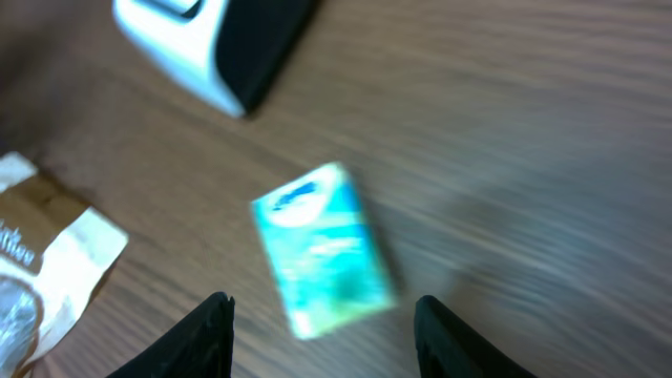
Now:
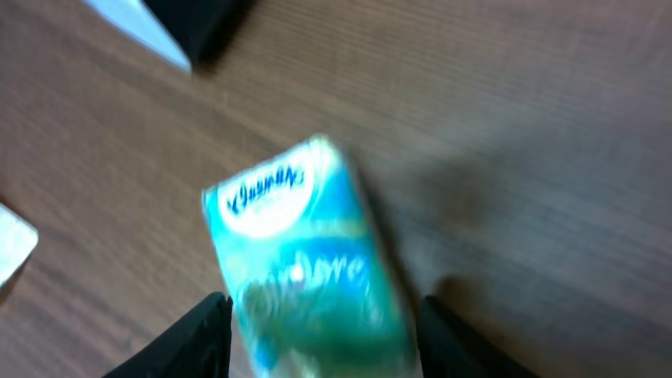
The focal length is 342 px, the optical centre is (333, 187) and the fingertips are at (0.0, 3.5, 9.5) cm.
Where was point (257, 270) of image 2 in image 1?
[290, 248]
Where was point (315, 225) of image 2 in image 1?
[329, 218]
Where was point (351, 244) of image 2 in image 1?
[351, 229]
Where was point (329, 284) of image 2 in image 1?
[336, 254]
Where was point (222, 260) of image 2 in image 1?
[268, 244]
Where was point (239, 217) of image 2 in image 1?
[278, 216]
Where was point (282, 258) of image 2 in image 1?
[307, 241]
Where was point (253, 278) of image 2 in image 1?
[287, 254]
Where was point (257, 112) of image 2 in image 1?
[288, 145]
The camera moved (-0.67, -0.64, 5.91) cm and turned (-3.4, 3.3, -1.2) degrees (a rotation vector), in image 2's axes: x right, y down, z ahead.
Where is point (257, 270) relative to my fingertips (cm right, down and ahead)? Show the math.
Same point in image 1: (290, 248)
Lens distortion: small
Corrected for the turn = (290, 248) rotated by (3.4, -3.3, 1.2) degrees = (269, 227)
Disparity in y = 227 - 270 = -43 px
Pixels from centre = 227 - 187 = 40 px
Depth = (focal length * move down - pixels from centre * move ahead) / disparity = (342 * (-0.64) - 40 * 5.91) / (-43) = (-218.88 - 236.4) / (-43) = -455.28 / (-43) = 10.6 cm
Right of the camera = (x - centre x) * depth / focal length = (257 - 333) * 10.6 / 342 = -2.4 cm
Down from the camera = (y - centre y) * depth / focal length = (270 - 187) * 10.6 / 342 = 2.6 cm
From the fingertips = (right, down, depth) - fingertips = (-2.4, 2.6, 10.6) - (0.0, 3.5, 9.5) = (-2.4, -0.9, 1.1) cm
Between the fingers? maybe
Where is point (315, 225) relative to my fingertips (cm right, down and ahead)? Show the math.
Same point in image 1: (329, 218)
Lens distortion: small
Corrected for the turn = (329, 218) rotated by (3.4, -3.3, 1.2) degrees = (309, 197)
Disparity in y = 197 - 225 = -28 px
Pixels from centre = 197 - 187 = 10 px
Depth = (focal length * move down - pixels from centre * move ahead) / disparity = (342 * (-0.64) - 10 * 5.91) / (-28) = (-218.88 - 59.1) / (-28) = -277.98 / (-28) = 9.9 cm
Right of the camera = (x - centre x) * depth / focal length = (315 - 333) * 9.9 / 342 = -0.5 cm
Down from the camera = (y - centre y) * depth / focal length = (225 - 187) * 9.9 / 342 = 1.1 cm
From the fingertips = (right, down, depth) - fingertips = (-0.5, 1.1, 9.9) - (0.0, 3.5, 9.5) = (-0.5, -2.4, 0.4) cm
Between the fingers? no
